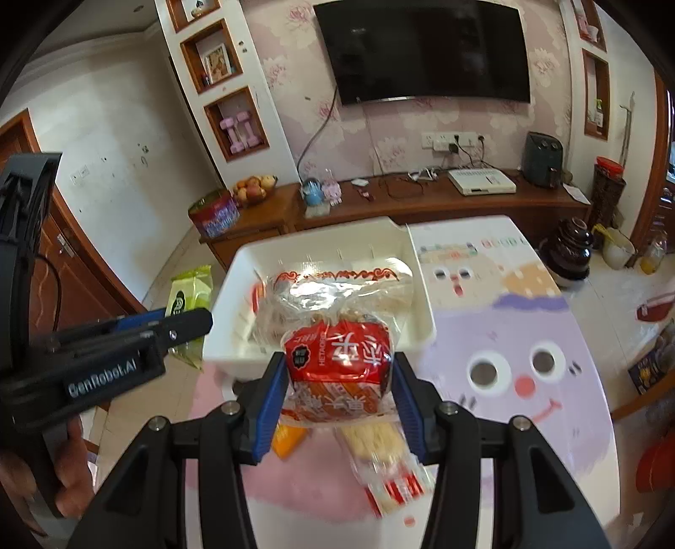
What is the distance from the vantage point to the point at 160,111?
1662 mm

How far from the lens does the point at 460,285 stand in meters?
0.403

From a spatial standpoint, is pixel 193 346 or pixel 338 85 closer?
pixel 193 346

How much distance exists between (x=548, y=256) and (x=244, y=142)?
181.6 centimetres

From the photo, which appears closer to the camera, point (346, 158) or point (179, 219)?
point (346, 158)

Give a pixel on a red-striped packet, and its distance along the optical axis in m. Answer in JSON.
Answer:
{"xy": [397, 486], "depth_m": 0.214}

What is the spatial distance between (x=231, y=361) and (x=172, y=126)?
289.1 cm

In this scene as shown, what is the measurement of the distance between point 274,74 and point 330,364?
1482 mm

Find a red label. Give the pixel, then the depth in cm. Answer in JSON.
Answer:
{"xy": [338, 342], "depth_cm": 11.7}

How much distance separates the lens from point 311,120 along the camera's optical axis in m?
1.186

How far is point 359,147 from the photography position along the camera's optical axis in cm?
130.0

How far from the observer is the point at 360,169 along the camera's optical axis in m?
1.407

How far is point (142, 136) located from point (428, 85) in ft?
7.749

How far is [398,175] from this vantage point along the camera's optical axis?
4.495 ft

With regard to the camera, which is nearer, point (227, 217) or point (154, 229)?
point (227, 217)

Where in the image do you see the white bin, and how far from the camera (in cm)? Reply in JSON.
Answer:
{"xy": [422, 296], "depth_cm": 31.5}

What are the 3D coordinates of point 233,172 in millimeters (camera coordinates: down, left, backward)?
(-694, 623, -1321)

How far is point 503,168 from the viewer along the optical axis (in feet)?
4.102

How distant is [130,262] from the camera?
5.253ft

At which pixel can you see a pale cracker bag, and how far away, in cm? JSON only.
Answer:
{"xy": [376, 439], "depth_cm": 24.6}

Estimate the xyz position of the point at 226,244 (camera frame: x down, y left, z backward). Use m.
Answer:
(-0.235, 0.567, -1.210)
